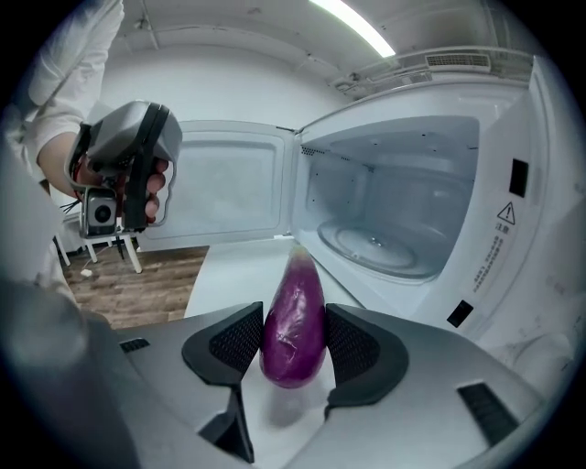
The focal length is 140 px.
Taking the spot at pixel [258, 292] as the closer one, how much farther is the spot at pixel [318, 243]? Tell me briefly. Looks like 2.2 inches.
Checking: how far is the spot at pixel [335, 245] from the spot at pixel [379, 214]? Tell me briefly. roughly 10.6 inches
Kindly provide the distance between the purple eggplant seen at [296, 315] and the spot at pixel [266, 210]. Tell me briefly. Best guess: 9.9 inches.
